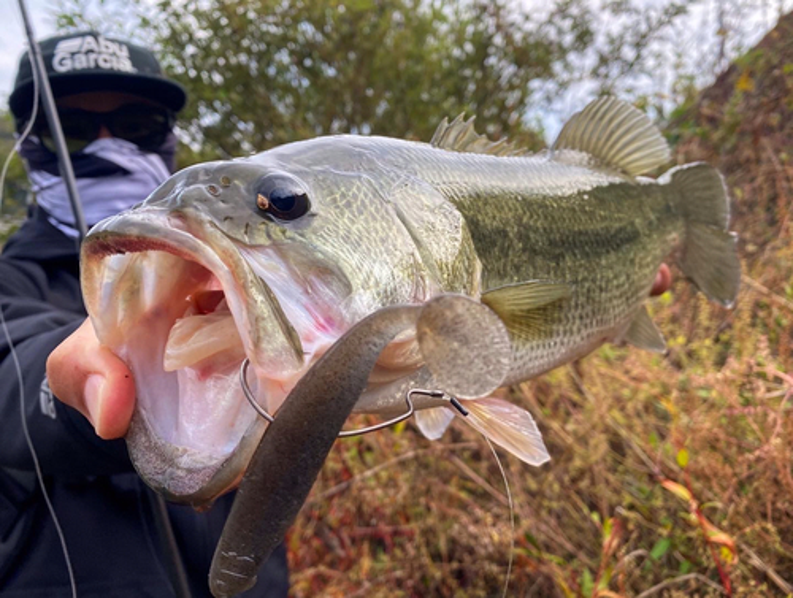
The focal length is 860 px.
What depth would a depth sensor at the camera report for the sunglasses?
90.9 centimetres.
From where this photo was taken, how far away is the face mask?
86.6 centimetres.
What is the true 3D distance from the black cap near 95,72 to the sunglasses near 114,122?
5.9 centimetres.
